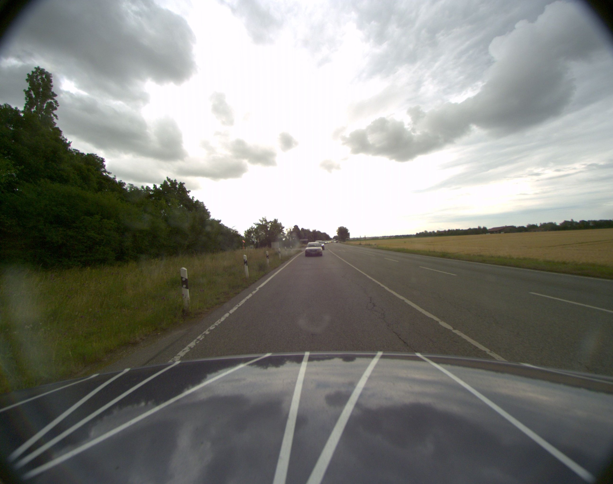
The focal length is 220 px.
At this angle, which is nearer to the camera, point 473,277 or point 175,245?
point 473,277

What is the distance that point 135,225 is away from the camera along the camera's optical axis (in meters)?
14.6

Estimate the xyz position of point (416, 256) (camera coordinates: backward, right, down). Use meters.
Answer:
(-19.29, 9.73, 1.08)

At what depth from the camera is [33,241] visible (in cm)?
1134

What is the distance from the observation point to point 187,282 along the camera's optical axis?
9.32m

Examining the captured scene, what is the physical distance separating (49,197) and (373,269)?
18703mm

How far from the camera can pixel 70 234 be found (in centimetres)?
1187

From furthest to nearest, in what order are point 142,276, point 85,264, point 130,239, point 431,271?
point 130,239
point 85,264
point 431,271
point 142,276

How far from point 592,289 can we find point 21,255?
2263 cm

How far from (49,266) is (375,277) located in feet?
52.9

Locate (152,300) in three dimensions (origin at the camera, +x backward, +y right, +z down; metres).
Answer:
(-6.53, -4.71, 1.71)

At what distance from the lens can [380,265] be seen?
43.8ft

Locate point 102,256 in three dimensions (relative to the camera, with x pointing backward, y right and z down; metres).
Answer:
(-13.16, -12.54, 0.74)

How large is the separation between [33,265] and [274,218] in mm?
63305

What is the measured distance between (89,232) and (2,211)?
3.39 metres

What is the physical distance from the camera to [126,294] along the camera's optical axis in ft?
21.4

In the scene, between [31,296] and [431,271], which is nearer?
[31,296]

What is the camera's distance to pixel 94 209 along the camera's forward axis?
1361 cm

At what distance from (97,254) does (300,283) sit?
42.9 feet

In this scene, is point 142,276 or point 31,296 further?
point 142,276

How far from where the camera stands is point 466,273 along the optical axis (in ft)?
32.3

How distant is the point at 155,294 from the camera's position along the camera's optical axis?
7.34 meters

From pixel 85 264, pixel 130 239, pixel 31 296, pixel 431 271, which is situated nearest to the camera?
pixel 31 296
